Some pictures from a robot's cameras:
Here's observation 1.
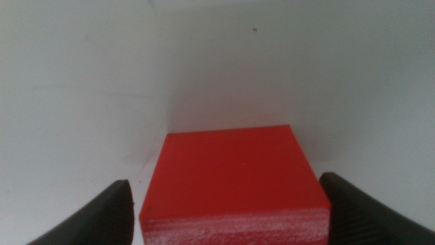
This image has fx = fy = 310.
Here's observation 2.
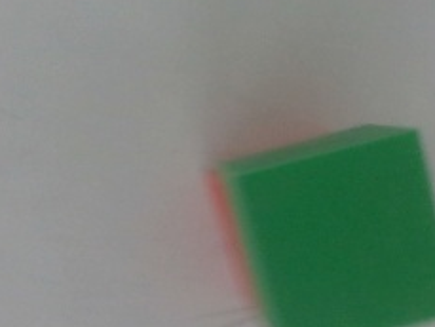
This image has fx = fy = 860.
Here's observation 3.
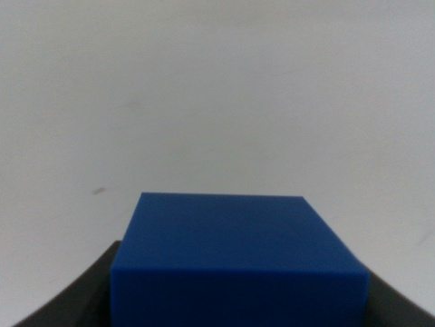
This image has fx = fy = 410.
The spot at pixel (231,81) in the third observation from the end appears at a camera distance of twelve centimetres.
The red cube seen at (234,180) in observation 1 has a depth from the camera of ten centimetres.
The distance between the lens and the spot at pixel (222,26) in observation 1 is eleven centimetres.
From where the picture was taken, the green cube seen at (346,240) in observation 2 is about twenty-one centimetres away.
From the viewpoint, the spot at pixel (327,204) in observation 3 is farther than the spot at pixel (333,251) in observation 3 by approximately seventeen centimetres.
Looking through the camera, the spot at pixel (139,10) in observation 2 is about thirty-one centimetres away.
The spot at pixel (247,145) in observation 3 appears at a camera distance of twenty-six centimetres.
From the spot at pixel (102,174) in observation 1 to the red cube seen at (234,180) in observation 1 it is seven centimetres.
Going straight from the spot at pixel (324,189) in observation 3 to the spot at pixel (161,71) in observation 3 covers thirteen centimetres.
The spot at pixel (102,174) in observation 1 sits fourteen centimetres from the camera.
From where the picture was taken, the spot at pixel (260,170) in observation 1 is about ten centimetres away.
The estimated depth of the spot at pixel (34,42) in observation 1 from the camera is eleven centimetres.
